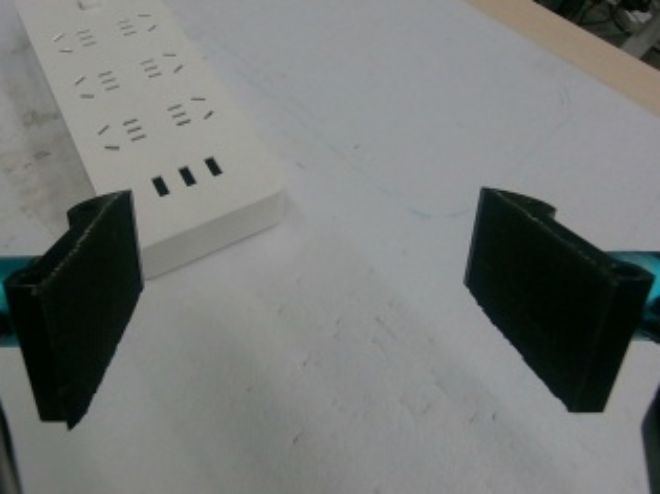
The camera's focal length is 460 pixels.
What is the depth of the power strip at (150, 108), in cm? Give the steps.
True span: about 8.6 cm
Edges: (76, 146), (214, 76)
Span in the image = sqrt((214 - 76)^2 + (146 - 76)^2) = 155 px
Depth = focal length * true span / span in the image = 460 * 8.6 / 155 = 25.5 cm
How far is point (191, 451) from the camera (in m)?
0.186
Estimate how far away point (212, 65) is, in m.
0.308
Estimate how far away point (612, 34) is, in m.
1.440
